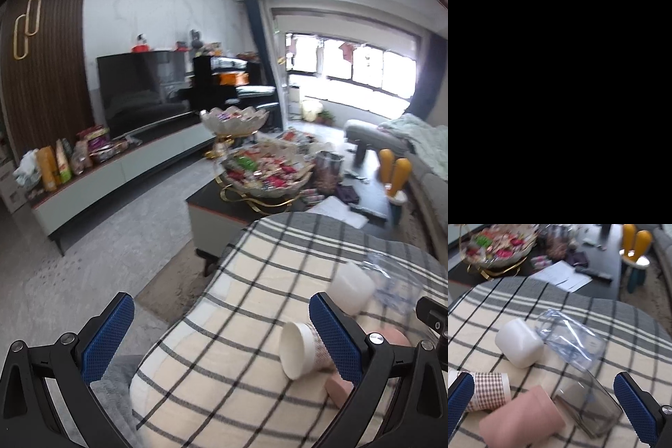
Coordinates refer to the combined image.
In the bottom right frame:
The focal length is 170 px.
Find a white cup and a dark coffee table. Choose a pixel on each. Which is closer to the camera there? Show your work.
White cup: pixel (519, 347), depth ≈ 26.6 cm
Dark coffee table: pixel (606, 252), depth ≈ 79.2 cm
Depths: 26.6 < 79.2
Closer: white cup
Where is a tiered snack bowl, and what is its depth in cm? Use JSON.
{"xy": [497, 249], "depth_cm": 56.1}
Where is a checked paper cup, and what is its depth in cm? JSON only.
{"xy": [488, 391], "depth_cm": 21.6}
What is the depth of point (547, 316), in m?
0.37
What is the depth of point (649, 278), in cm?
136.6
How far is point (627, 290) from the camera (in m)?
1.21
